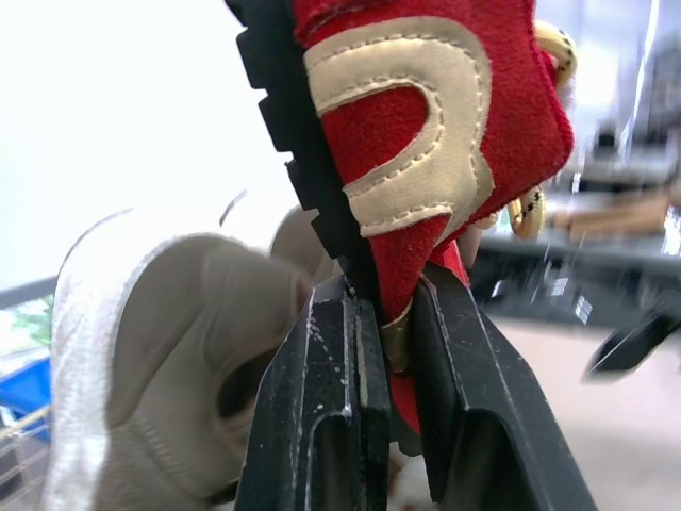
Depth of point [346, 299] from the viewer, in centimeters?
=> about 7 centimeters
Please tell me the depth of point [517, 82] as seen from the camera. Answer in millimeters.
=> about 65 millimeters
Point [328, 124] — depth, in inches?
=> about 3 inches
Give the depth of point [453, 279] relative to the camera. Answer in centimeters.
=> about 8 centimeters
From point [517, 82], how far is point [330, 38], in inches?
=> about 1 inch
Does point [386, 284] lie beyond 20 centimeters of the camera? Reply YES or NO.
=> NO
